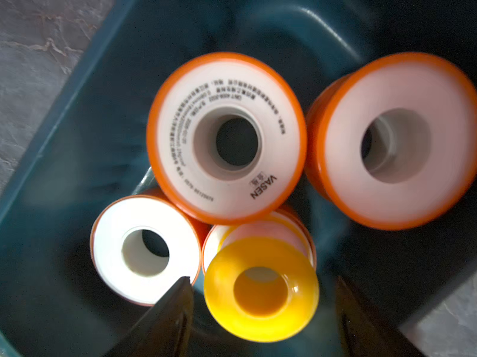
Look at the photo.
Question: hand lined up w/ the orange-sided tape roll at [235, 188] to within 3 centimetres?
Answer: no

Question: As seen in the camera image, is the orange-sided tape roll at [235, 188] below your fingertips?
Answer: no

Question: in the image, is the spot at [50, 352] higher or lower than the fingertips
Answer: lower

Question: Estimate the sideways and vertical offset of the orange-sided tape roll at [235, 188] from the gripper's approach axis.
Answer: 1.2 centimetres to the left, 4.2 centimetres up

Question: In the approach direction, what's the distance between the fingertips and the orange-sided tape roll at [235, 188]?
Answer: 1.7 centimetres

